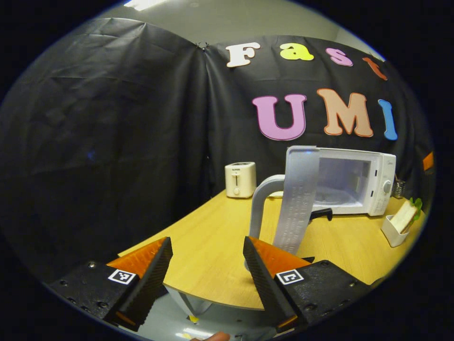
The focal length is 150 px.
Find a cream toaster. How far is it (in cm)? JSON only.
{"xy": [240, 179], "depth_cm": 65.3}
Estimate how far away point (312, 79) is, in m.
0.528
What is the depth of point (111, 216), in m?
0.446
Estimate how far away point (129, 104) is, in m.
0.472
